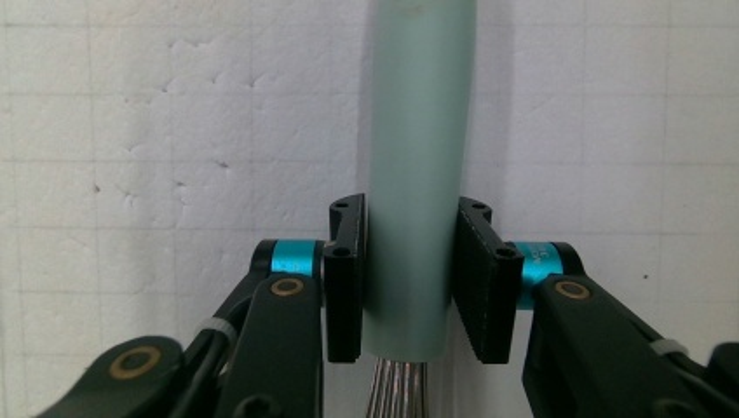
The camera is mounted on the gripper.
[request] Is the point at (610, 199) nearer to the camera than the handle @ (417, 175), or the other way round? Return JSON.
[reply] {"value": "handle @ (417, 175)"}
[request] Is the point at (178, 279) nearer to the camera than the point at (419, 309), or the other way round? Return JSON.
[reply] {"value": "point at (419, 309)"}
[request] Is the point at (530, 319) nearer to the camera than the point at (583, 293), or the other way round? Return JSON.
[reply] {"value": "point at (583, 293)"}
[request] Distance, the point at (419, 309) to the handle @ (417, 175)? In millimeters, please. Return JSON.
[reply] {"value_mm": 30}
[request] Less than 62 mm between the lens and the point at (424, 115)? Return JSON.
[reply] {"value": false}
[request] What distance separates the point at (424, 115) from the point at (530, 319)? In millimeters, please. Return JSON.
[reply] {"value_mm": 61}
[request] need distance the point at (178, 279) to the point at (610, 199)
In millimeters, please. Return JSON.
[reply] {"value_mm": 129}
